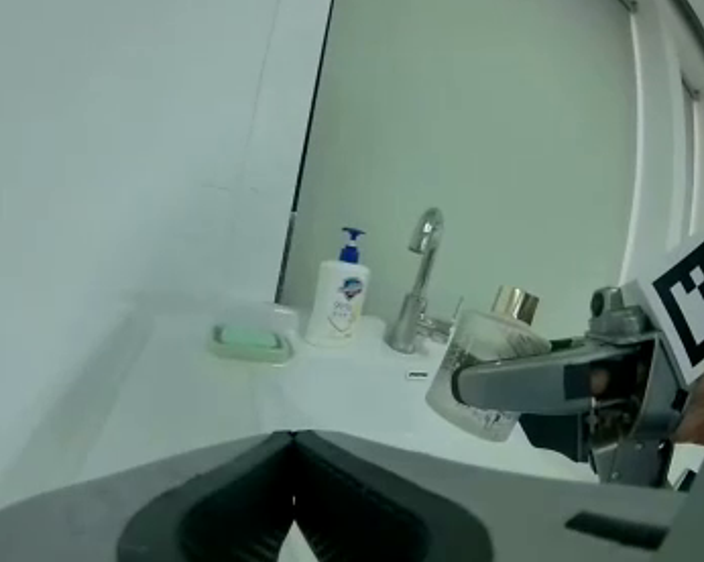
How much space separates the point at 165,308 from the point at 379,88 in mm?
697

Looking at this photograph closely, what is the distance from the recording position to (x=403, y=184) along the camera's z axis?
75.8cm

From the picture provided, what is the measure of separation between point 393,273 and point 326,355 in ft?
1.162

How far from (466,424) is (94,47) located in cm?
74.0

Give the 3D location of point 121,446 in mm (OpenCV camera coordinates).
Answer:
(-186, 142, 191)

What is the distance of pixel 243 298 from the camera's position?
0.516 metres

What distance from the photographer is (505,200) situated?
88.2 cm

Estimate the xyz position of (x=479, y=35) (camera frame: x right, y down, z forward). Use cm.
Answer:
(41.3, -72.4, 77.9)

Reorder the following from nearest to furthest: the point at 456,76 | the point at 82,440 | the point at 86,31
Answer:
the point at 82,440
the point at 86,31
the point at 456,76

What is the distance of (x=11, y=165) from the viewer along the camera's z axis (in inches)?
12.60

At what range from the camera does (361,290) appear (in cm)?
51.5

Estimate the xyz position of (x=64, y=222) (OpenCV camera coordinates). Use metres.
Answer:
(-0.487, -0.105, 0.380)

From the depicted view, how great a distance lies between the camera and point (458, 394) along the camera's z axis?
0.191 meters

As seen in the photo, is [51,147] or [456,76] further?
[456,76]

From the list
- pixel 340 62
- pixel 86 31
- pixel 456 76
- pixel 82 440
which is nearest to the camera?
pixel 82 440

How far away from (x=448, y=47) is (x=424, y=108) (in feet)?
0.736

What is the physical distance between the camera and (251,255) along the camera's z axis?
1.670ft

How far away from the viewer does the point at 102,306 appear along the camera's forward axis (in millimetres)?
427

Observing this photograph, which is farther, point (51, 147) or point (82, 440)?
point (51, 147)

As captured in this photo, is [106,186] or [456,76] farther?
[456,76]

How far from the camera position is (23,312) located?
14.49 inches

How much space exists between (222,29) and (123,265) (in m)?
0.460

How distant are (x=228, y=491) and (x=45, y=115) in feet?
2.167
